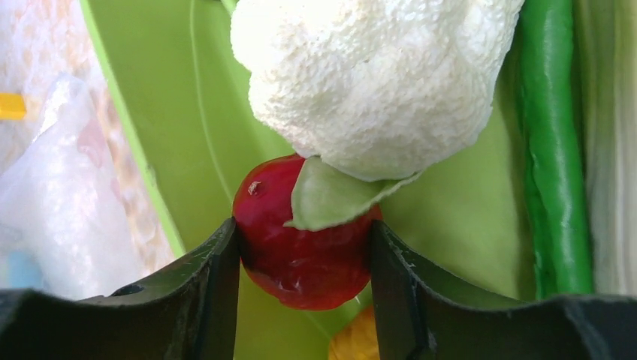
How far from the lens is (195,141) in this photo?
188mm

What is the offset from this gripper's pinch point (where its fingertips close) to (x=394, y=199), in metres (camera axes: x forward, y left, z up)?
(0.032, -0.046, 0.011)

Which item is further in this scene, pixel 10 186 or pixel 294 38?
pixel 10 186

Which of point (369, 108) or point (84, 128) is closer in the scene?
point (369, 108)

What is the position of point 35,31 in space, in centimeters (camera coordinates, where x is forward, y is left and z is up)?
(38.3, 33.7, 17.9)

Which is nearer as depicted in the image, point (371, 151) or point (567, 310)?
point (567, 310)

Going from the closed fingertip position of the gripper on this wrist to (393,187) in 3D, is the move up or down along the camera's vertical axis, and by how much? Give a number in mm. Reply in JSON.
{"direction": "up", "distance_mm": 18}

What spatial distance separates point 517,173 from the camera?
0.15 metres

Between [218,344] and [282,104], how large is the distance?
7.8cm

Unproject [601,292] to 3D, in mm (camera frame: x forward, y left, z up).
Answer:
(110, -97, -38)

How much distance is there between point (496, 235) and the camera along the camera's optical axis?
0.16m

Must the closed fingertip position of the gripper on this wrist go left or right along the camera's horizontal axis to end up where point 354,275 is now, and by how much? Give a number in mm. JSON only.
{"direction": "right", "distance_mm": 18}

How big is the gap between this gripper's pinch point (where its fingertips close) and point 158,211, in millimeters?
77

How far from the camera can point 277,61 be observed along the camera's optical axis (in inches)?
4.24

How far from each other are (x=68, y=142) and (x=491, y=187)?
0.43 metres

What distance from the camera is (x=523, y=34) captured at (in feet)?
0.39

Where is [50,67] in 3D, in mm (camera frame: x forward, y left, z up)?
(373, 312, 134)

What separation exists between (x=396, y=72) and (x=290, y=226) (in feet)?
0.21

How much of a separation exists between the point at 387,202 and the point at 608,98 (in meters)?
0.10

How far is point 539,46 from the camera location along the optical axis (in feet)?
0.37

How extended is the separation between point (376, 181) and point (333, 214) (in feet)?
0.08

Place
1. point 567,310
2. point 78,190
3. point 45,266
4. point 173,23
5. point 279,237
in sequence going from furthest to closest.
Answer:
point 45,266 → point 78,190 → point 173,23 → point 279,237 → point 567,310

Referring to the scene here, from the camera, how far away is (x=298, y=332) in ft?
0.57

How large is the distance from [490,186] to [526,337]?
0.13m

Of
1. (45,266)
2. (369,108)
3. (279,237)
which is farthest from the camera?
(45,266)

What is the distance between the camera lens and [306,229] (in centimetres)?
12.2

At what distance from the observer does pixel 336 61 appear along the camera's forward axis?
0.10 m
